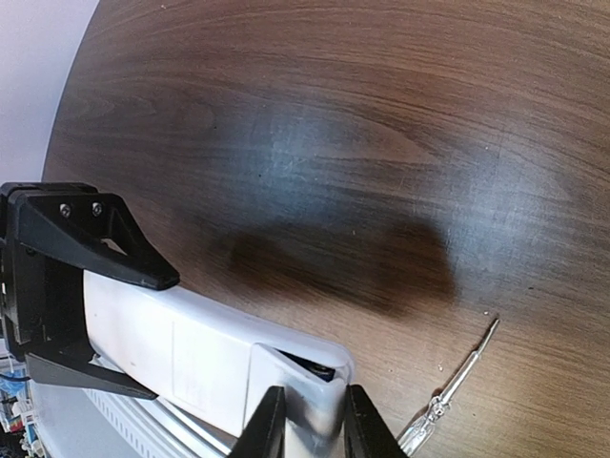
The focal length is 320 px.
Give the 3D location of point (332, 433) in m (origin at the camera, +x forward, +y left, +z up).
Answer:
(0.086, -0.007, -0.063)

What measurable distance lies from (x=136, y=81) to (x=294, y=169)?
0.248 meters

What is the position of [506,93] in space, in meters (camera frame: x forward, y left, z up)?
(0.156, -0.117, 0.079)

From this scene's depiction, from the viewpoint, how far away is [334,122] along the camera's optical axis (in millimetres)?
204

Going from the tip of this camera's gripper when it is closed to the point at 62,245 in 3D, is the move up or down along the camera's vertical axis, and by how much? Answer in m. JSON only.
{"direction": "up", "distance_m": 0.047}

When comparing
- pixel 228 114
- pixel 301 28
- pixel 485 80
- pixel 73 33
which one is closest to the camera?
pixel 485 80

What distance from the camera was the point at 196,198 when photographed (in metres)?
0.254

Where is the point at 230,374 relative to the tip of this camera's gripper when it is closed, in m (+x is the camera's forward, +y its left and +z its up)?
(0.009, 0.029, 0.004)

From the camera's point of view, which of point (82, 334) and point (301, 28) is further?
point (301, 28)

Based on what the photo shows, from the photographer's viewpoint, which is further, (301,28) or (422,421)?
(301,28)

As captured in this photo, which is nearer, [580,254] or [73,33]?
[580,254]

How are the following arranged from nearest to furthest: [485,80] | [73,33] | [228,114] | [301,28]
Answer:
1. [485,80]
2. [301,28]
3. [228,114]
4. [73,33]

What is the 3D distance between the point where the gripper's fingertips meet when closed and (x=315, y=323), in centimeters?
11.3

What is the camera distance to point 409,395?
175 millimetres

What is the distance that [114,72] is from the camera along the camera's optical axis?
0.341 meters

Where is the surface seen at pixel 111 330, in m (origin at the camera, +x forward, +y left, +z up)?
(0.124, 0.091, -0.047)

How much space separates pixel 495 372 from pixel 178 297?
0.566 feet

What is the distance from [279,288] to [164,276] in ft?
0.355

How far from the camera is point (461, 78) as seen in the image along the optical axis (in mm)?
168

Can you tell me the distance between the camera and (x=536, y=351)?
0.473 feet

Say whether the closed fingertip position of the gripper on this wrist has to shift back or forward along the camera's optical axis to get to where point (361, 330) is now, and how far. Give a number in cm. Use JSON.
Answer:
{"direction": "forward", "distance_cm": 9.9}

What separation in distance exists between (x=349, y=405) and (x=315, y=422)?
1.5 centimetres

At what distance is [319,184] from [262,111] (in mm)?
75

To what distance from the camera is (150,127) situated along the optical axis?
0.290 meters

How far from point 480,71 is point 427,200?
0.089 meters

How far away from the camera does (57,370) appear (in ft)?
0.374

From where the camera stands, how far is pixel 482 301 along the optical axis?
0.161 m
